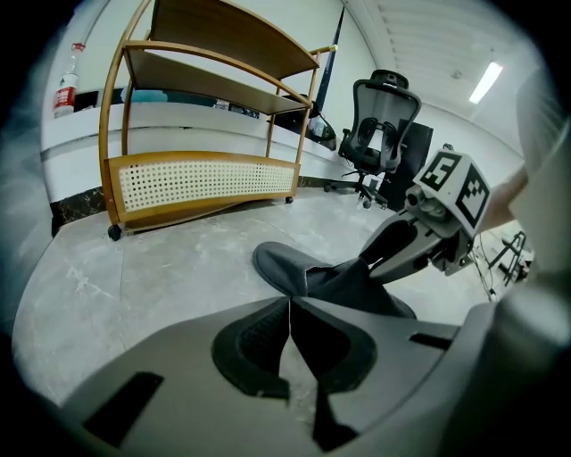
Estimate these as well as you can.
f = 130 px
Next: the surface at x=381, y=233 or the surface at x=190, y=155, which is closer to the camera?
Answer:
The surface at x=381, y=233
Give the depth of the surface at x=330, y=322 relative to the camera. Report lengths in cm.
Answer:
6.3 cm
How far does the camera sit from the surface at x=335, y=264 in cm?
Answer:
32.2 cm
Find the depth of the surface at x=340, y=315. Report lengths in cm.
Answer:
7.1 cm
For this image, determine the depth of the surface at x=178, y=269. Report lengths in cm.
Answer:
21.3 cm
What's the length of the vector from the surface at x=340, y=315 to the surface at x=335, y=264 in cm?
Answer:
26.9 cm
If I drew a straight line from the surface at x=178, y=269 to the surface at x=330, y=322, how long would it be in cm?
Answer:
27.7 cm
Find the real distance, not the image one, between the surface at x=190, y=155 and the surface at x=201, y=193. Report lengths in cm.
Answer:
10.4 cm
